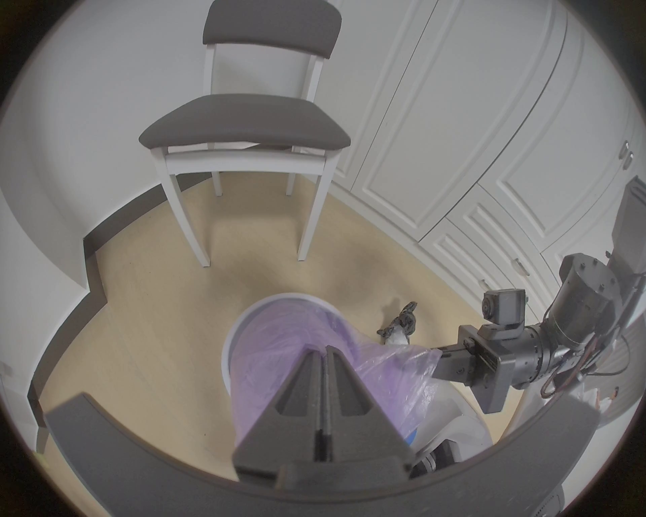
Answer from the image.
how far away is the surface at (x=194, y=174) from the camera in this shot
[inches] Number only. 26.4
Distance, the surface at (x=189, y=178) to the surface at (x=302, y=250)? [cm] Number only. 66.3
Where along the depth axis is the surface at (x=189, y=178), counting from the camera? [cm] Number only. 65.2
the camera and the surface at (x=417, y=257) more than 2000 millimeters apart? No
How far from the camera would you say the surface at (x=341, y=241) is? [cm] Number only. 73.7
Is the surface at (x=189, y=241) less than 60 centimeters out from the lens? Yes
